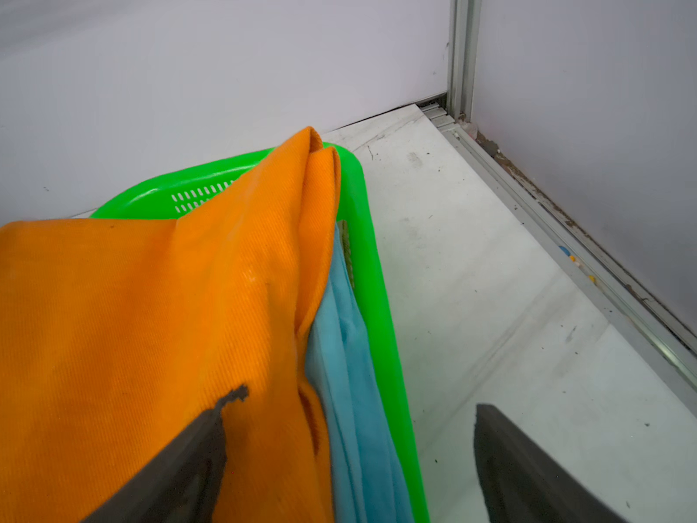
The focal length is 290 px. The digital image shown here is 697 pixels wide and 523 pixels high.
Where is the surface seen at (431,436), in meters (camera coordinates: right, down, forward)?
(0.059, 0.114, 0.207)

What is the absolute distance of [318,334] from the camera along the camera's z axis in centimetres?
14.0

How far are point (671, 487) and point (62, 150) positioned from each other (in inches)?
27.75

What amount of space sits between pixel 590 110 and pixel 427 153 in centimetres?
17.7

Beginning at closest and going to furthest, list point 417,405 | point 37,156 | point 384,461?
point 384,461, point 417,405, point 37,156

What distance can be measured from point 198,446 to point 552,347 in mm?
246

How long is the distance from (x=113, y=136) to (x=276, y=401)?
503mm

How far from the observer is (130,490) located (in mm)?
64

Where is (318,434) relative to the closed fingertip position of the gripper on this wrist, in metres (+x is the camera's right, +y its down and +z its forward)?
(-0.012, 0.013, 0.020)

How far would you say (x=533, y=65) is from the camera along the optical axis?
1.059 feet

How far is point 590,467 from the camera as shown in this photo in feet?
0.59

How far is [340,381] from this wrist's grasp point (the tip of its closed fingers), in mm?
34

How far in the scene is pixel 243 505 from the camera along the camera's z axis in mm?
86

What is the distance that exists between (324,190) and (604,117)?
0.900ft

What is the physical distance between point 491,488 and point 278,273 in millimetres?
105

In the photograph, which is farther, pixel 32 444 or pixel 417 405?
pixel 417 405

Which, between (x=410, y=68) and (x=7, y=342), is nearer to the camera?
(x=7, y=342)

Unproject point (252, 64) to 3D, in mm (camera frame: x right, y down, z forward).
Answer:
(-135, -257, 407)

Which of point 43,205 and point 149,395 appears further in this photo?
point 43,205

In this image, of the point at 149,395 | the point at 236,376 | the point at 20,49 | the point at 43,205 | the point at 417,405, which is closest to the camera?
the point at 236,376

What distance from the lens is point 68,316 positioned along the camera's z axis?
0.614ft

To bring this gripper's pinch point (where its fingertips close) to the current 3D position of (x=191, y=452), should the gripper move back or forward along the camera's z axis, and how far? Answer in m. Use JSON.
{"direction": "back", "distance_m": 0.019}

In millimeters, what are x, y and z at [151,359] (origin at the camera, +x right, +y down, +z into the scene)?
(-124, 57, 183)

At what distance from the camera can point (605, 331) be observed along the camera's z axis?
0.23 meters

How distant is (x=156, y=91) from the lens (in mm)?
400

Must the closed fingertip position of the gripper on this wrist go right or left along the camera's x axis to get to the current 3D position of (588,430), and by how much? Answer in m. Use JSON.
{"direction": "right", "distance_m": 0.156}

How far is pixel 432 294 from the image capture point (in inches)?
10.69
